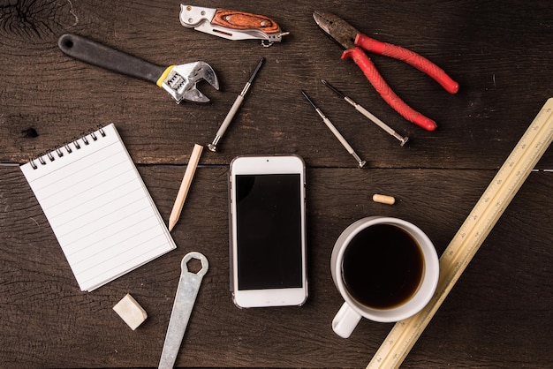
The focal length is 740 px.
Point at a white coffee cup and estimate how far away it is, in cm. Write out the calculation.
Position in the image: (388, 312)
Endpoints: (332, 328), (423, 232)
Size in the image = √((423 - 332)² + (328 - 232)²) = 132 px
Physical size ≈ 11.6 cm
Distance from the camera = focal length · physical size / size in the image = 740 · 11.6 / 132 = 65.0 cm
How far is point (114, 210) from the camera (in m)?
0.690
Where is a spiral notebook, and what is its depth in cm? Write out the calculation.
Position in the image: (98, 207)
Endpoints: (66, 144), (132, 269)
Size in the image = √((132 - 66)² + (269 - 144)²) = 141 px
Physical size ≈ 13.2 cm
Distance from the camera = focal length · physical size / size in the image = 740 · 13.2 / 141 = 69.3 cm
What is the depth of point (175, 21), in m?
0.693
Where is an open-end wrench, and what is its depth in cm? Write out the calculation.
Position in the image: (142, 69)
Endpoints: (57, 42), (218, 88)
Size in the image = √((218 - 57)² + (88 - 42)²) = 167 px
Physical size ≈ 15.5 cm
Distance from the camera = focal length · physical size / size in the image = 740 · 15.5 / 167 = 68.7 cm
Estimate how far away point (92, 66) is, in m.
0.693
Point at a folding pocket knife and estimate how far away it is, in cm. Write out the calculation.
Position in the image: (231, 24)
Endpoints: (180, 14), (288, 33)
Size in the image = √((288 - 180)² + (33 - 14)²) = 110 px
Physical size ≈ 10.1 cm
Distance from the camera = focal length · physical size / size in the image = 740 · 10.1 / 110 = 67.9 cm
